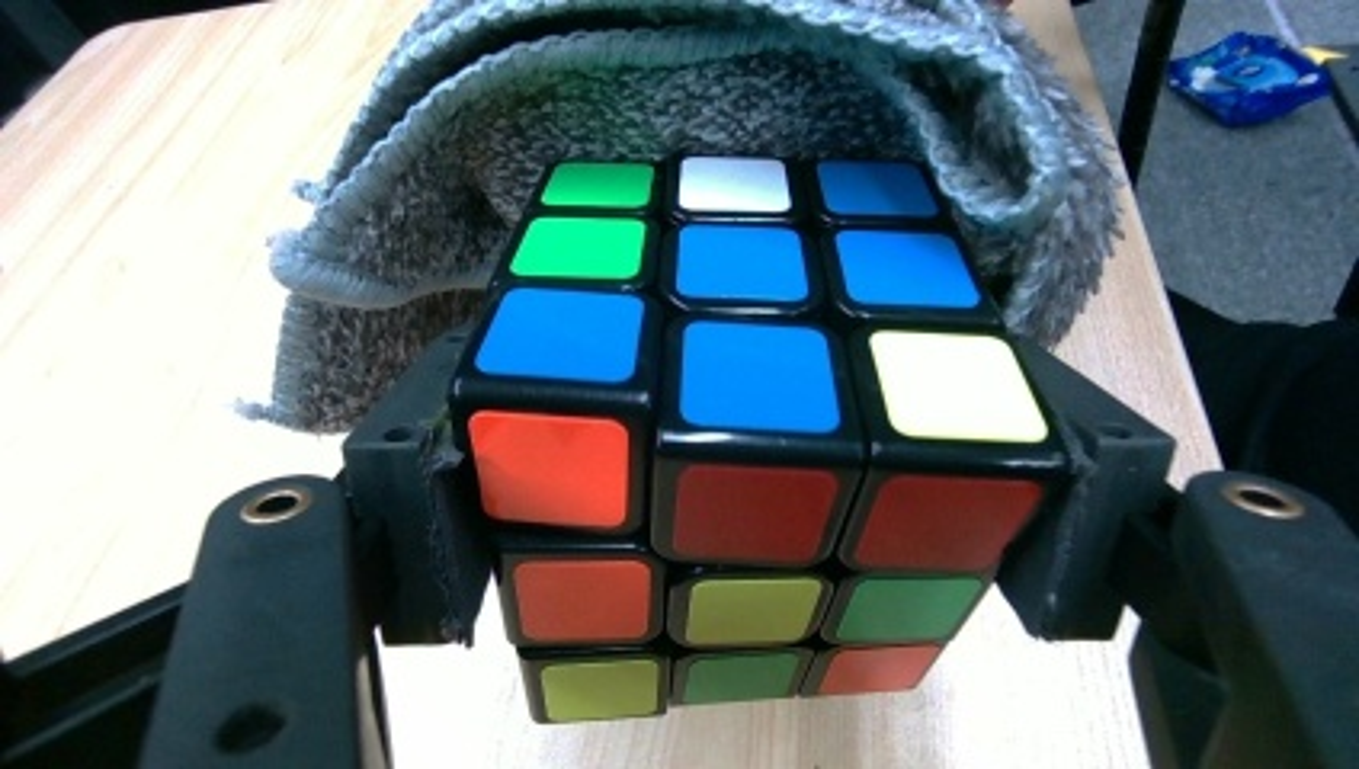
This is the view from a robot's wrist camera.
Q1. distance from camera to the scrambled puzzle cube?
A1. Around 7.2 centimetres

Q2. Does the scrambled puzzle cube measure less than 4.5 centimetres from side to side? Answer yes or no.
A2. No

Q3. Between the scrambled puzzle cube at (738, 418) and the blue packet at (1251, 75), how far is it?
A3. Around 149.6 centimetres

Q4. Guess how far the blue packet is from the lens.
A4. Around 112.9 centimetres

